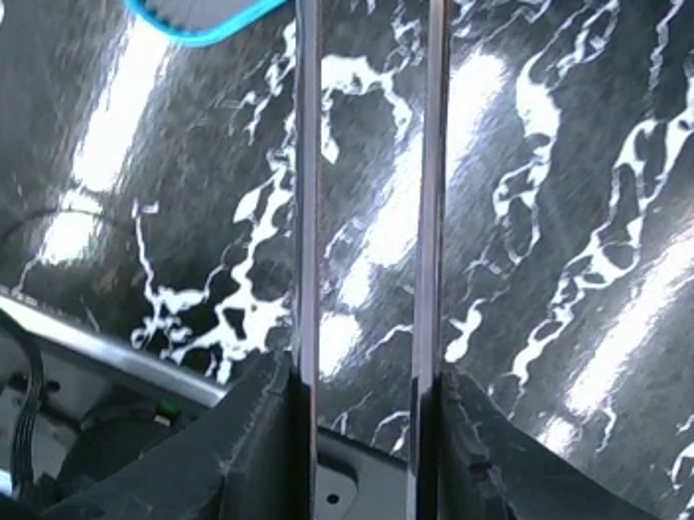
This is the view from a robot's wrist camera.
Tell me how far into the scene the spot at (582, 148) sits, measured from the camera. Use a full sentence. The z-distance from the camera to the spot at (582, 148) is 32.2 cm.
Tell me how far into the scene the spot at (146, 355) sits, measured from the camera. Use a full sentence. The z-distance from the camera to the spot at (146, 355) is 35.3 cm.
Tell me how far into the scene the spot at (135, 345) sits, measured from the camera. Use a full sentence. The z-distance from the camera to the spot at (135, 345) is 35.1 cm.
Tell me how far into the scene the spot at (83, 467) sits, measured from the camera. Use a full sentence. The z-distance from the camera to the spot at (83, 467) is 25.8 cm.
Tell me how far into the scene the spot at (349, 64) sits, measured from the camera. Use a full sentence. The z-distance from the camera to the spot at (349, 64) is 30.8 cm.
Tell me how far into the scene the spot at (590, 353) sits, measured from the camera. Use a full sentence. The z-distance from the camera to the spot at (590, 353) is 35.8 cm.
